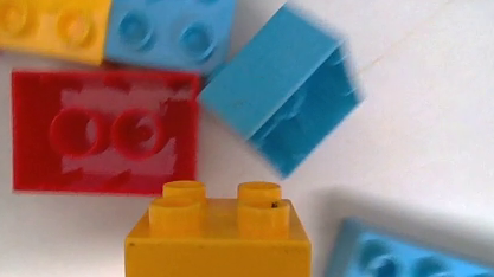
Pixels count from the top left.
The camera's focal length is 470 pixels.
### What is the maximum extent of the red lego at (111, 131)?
About 47mm, I think.

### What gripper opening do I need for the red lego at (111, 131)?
Something like 32mm.

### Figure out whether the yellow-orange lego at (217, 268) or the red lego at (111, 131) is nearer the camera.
The yellow-orange lego.

